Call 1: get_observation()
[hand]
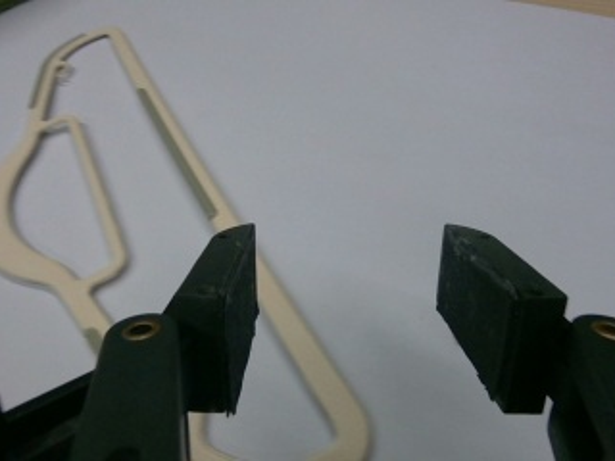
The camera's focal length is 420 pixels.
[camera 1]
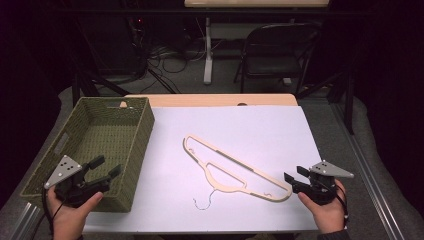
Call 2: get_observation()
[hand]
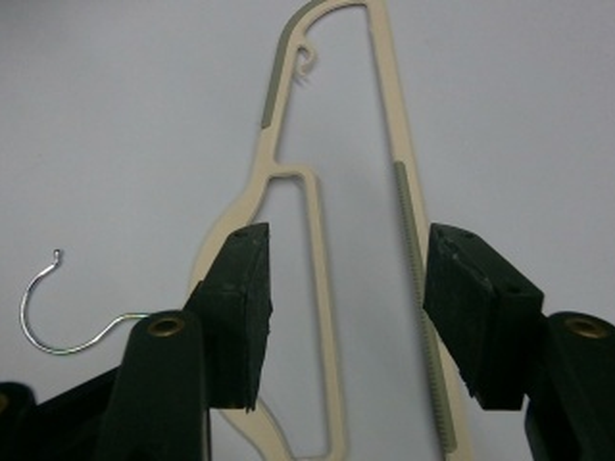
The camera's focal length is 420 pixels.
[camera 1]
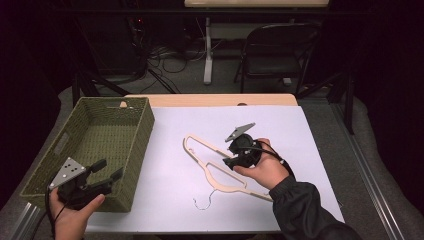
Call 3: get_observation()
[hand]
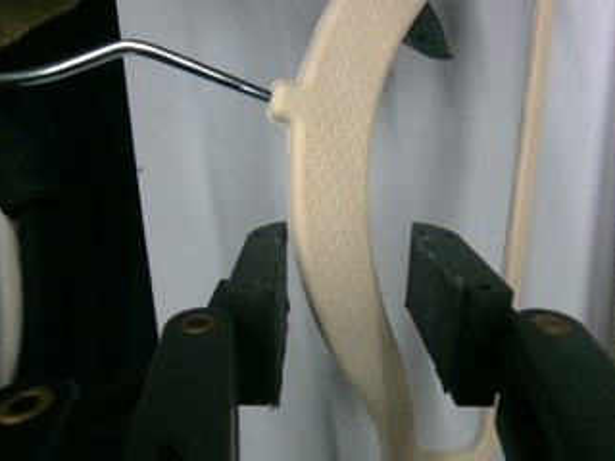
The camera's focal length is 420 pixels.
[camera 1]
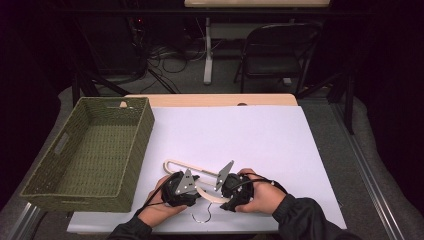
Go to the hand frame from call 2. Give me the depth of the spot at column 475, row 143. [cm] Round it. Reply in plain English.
Around 25 centimeters.
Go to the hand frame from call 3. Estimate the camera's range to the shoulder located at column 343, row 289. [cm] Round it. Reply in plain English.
I'd estimate 8 centimeters.
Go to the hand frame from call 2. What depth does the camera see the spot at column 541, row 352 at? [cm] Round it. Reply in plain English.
Close to 7 centimeters.
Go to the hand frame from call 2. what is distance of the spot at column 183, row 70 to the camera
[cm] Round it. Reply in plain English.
Maybe 26 centimeters.
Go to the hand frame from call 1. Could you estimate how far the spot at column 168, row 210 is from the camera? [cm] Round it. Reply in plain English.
Roughly 24 centimeters.
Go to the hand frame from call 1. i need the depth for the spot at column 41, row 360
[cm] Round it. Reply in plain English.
I'd say 19 centimeters.
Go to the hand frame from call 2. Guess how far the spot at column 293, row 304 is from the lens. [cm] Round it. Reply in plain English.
Roughly 21 centimeters.
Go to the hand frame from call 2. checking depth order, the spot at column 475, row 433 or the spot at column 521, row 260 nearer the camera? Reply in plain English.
Pretty sure it's the spot at column 475, row 433.
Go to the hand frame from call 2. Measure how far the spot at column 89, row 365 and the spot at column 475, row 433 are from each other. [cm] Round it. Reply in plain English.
roughly 19 centimeters
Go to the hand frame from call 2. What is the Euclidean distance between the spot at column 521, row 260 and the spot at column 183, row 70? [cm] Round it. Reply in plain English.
It comes to 23 centimeters.
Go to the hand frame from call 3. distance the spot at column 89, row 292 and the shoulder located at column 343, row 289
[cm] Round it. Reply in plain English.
Roughly 16 centimeters in a straight line.
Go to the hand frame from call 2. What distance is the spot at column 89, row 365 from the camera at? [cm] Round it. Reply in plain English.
20 centimeters.
